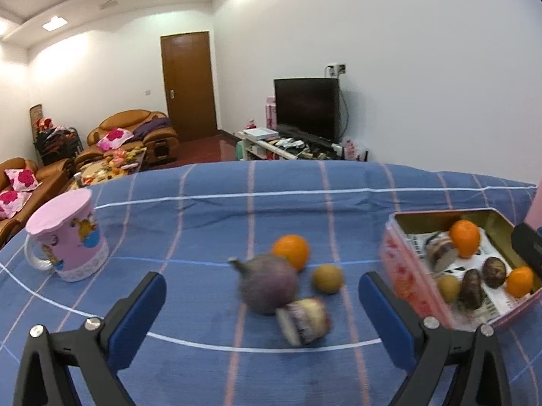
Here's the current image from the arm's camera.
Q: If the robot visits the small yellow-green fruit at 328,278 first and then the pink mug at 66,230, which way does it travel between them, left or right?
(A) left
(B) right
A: (A) left
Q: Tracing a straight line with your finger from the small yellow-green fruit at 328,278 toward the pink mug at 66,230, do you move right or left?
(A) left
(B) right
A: (A) left
